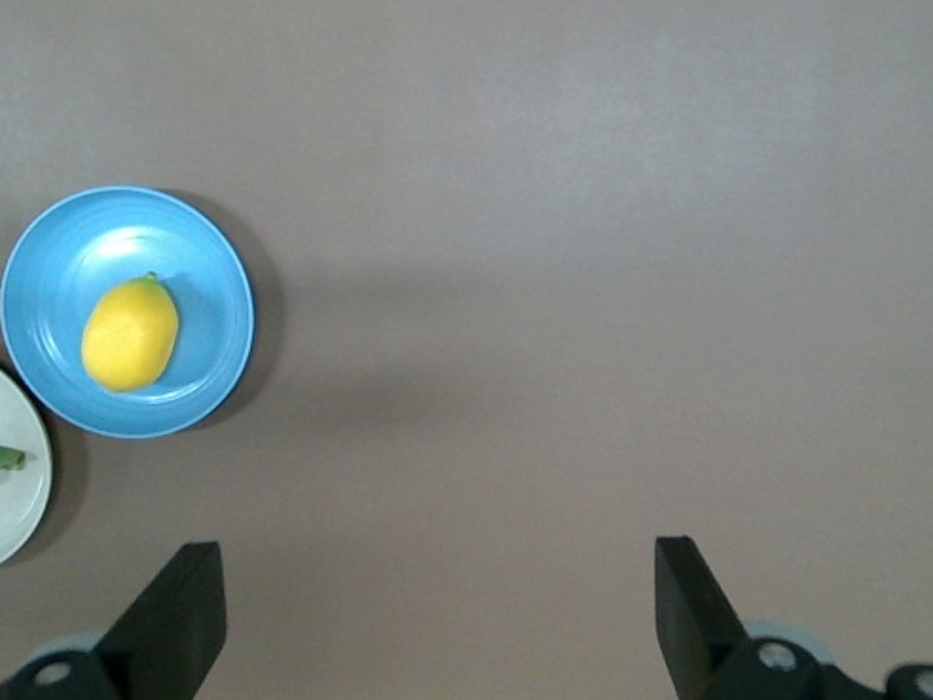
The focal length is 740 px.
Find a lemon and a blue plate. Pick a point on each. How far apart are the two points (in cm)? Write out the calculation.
Lemon: at (129, 336), depth ≈ 52.8 cm
Blue plate: at (109, 236), depth ≈ 57.2 cm
Gap in the image plane ≈ 8.5 cm
Depth gap = 57.2 − 52.8 = 4.4 cm
Straight-line distance = √(gap in the image plane² + depth gap²) = √(8.5² + 4.4²) = 9.6 cm
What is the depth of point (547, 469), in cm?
59.6
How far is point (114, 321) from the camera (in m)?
0.53
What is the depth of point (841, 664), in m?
0.61
